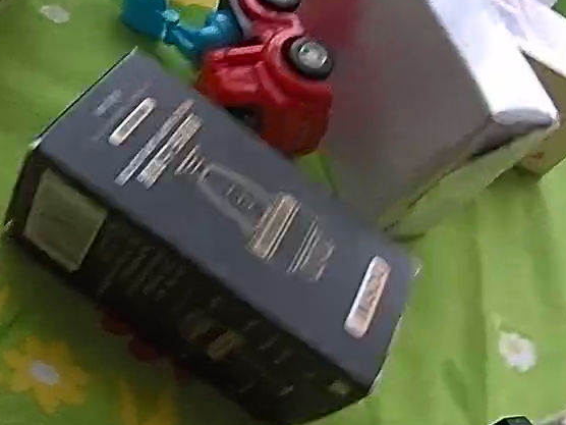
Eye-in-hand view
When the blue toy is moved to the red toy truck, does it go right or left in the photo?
Right
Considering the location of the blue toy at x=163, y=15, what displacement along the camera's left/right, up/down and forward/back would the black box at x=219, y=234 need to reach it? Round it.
1 inch to the left, 3 inches up and 3 inches forward
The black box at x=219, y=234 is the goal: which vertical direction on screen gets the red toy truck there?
Down
